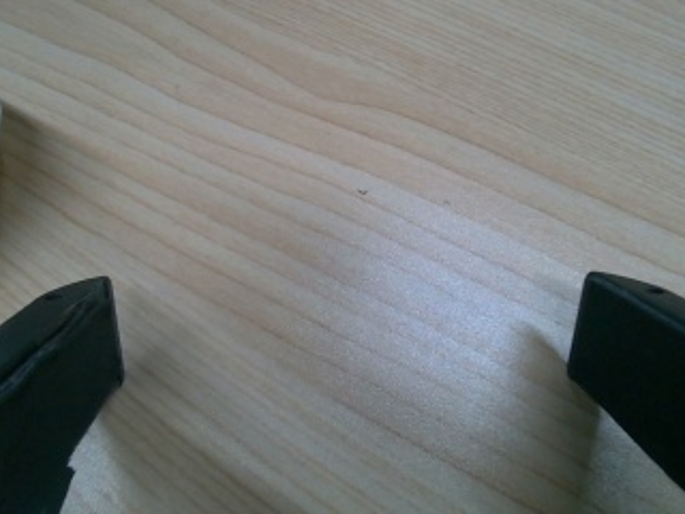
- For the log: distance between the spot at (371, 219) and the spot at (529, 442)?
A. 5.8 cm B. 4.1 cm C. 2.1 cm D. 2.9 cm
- A.
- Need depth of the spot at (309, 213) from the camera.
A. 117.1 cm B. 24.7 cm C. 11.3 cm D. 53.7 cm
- C.
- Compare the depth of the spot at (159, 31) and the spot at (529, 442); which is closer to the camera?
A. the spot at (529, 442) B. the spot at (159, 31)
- A.
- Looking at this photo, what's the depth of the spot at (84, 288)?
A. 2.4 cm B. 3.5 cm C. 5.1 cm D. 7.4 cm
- D.
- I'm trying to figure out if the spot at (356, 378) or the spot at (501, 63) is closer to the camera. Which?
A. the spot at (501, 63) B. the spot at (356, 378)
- B.
